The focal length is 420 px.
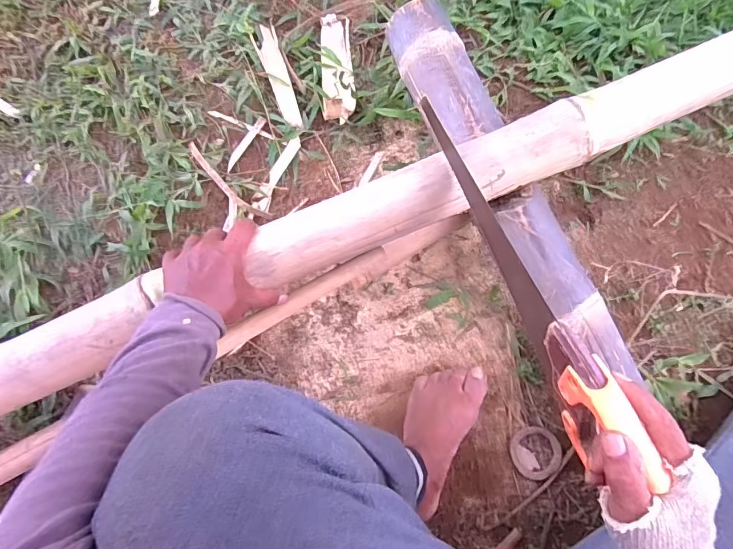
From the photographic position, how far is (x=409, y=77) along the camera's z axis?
62.8 cm

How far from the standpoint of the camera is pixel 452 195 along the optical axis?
1.642 feet

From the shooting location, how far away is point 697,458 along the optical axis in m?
0.315

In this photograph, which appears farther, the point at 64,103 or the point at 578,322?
the point at 64,103

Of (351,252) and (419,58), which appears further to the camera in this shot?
(419,58)

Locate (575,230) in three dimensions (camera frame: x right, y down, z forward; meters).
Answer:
(0.345, -0.073, 0.695)

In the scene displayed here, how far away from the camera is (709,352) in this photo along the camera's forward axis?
0.604 metres

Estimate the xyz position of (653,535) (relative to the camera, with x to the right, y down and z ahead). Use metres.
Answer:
(0.205, 0.187, 0.300)

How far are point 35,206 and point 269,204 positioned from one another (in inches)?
14.78

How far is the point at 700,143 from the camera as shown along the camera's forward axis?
717 millimetres

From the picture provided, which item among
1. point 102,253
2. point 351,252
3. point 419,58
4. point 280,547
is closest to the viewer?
point 280,547

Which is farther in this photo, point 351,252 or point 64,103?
point 64,103

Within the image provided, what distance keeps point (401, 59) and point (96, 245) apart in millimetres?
557

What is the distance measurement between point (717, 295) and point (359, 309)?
549mm

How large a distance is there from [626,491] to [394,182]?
1.212ft

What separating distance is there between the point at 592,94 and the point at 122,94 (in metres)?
0.742

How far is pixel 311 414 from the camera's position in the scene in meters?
0.327

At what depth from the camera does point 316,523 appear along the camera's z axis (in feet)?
0.839

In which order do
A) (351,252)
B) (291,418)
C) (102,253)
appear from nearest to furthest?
(291,418), (351,252), (102,253)

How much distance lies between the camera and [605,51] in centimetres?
76.0

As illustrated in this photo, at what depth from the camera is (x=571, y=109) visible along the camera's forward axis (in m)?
0.509

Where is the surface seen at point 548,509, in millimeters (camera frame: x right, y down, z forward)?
(247, 319, 573)

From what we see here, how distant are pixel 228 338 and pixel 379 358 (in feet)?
0.749
